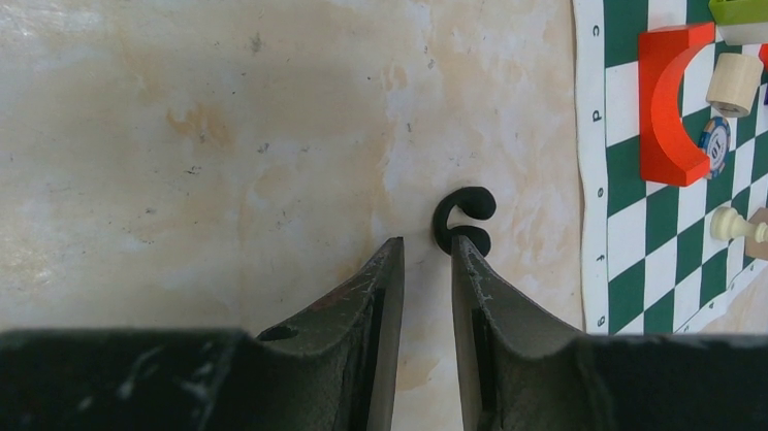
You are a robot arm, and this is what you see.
- What's the horizontal offset of the chessboard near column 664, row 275 from the tool tip in this view?
- Right by 6 inches.
- Which way is the black earbud from the gripper, left or right?
- Right.
- If the hand keeps moving straight where it points, how far until the fingertips are level with the chessboard?
- 2 inches.
